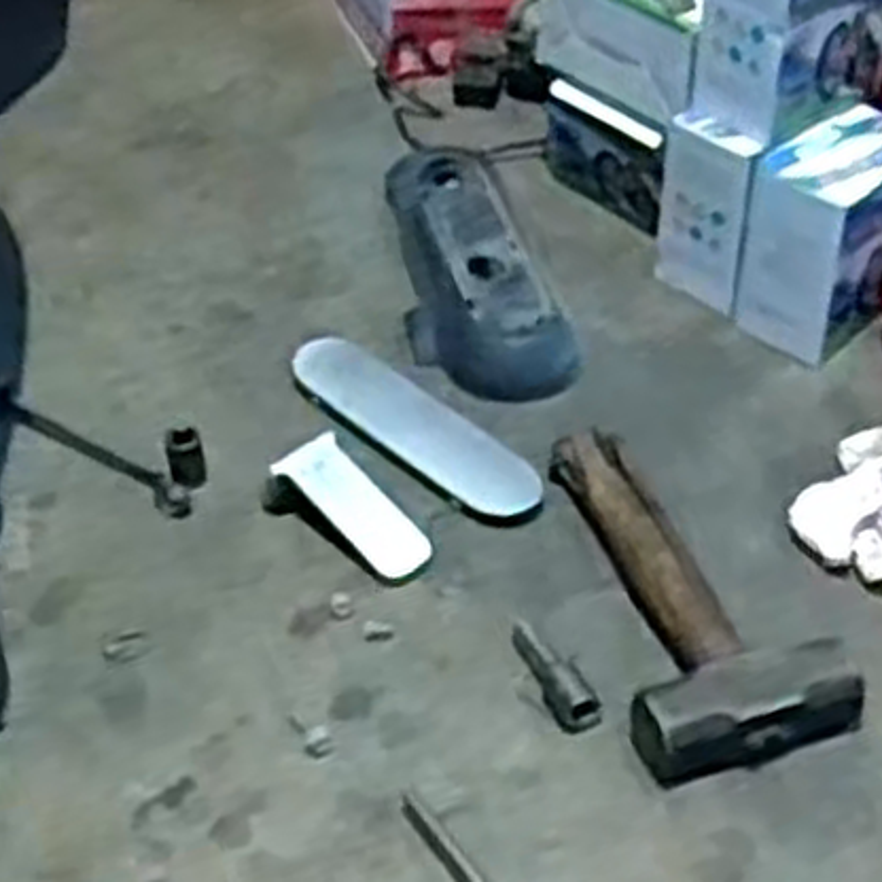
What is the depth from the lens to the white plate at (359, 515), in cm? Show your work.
Edges: (289, 451), (405, 580)
Actual span across the view ≈ 10.9 cm
Span in pixels = sqrt((405 - 289)^2 + (580 - 451)^2) = 173 px
Focal length ≈ 1550 px
Distance from the camera = focal length * actual span / span in pixels = 1550 * 10.9 / 173 = 97.7 cm
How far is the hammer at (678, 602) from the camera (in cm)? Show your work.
Edges: (592, 429), (696, 778)
Actual span across the view ≈ 21.7 cm
Span in pixels = sqrt((696 - 592)^2 + (778 - 429)^2) = 364 px
Distance from the camera = focal length * actual span / span in pixels = 1550 * 21.7 / 364 = 92.4 cm
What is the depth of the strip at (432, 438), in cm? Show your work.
Edges: (298, 348), (535, 509)
Actual span across the view ≈ 19.3 cm
Span in pixels = sqrt((535 - 298)^2 + (509 - 348)^2) = 287 px
Distance from the camera = focal length * actual span / span in pixels = 1550 * 19.3 / 287 = 104.2 cm
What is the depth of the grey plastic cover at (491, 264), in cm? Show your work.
Edges: (403, 155), (530, 401)
Actual span across the view ≈ 21.0 cm
Span in pixels = sqrt((530 - 403)^2 + (401 - 155)^2) = 277 px
Distance from the camera = focal length * actual span / span in pixels = 1550 * 21.0 / 277 = 117.5 cm
